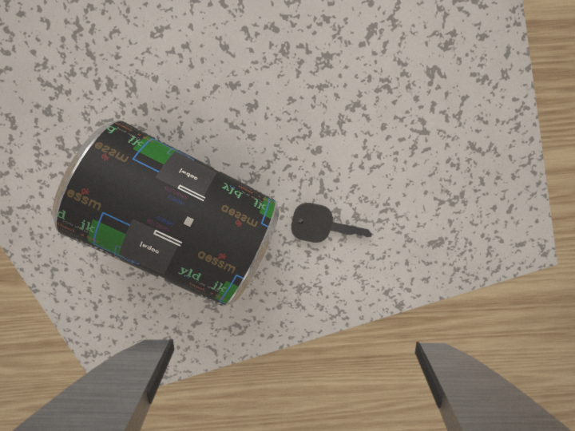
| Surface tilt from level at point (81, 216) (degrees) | 10 |
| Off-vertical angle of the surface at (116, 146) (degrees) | 33 |
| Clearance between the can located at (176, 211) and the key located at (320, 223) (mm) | 18 |
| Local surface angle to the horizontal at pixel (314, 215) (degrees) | 0 |
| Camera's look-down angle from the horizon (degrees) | 70 |
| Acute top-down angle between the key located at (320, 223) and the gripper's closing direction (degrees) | 13 |
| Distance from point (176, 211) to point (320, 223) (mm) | 111 |
